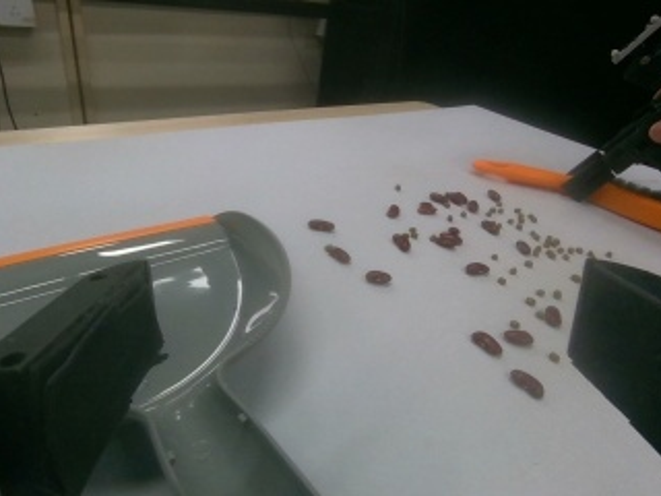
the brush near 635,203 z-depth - 400 mm
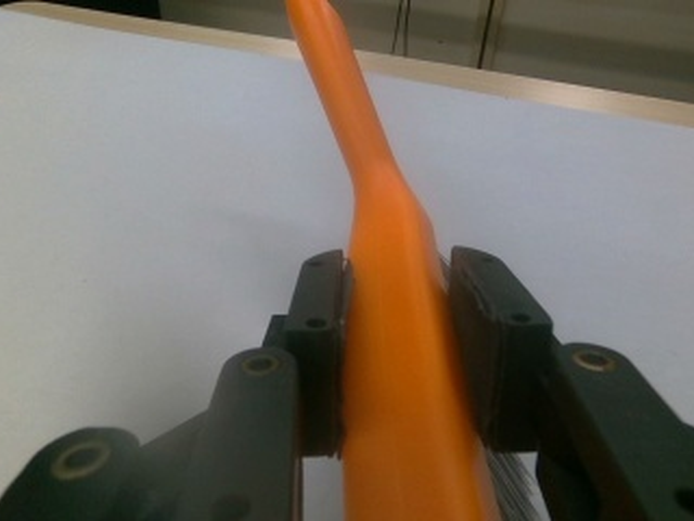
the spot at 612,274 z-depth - 198 mm
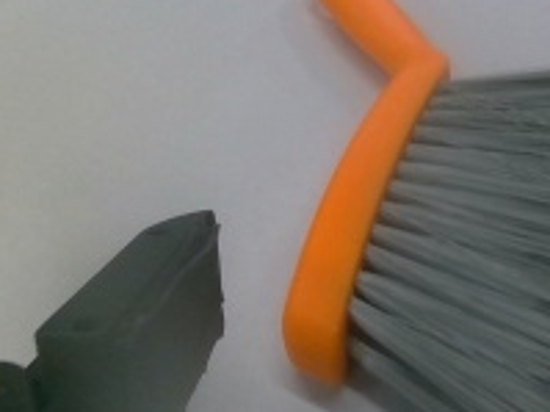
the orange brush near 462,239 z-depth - 154 mm
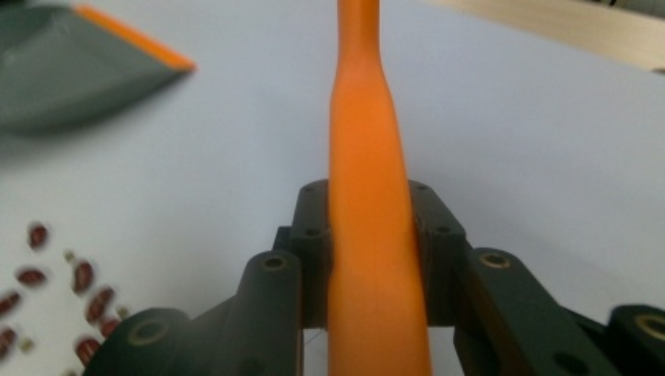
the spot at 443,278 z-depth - 76 mm
